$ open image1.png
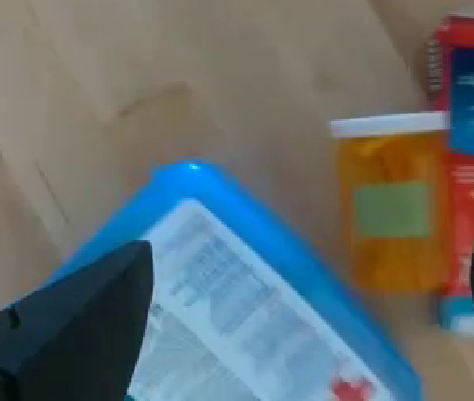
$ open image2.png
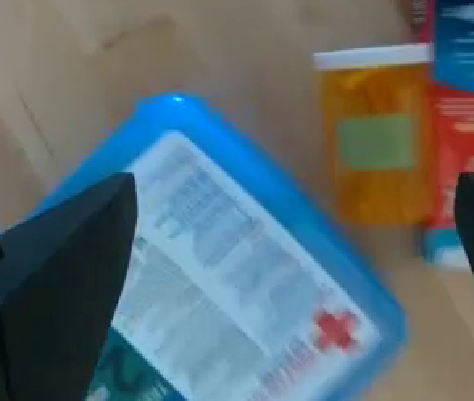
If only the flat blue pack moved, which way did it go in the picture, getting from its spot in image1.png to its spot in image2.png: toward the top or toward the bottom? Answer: Toward the top.
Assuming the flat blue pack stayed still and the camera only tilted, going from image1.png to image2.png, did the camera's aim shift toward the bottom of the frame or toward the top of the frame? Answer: Toward the bottom of the frame.
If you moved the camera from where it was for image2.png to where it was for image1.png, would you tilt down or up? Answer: Up.
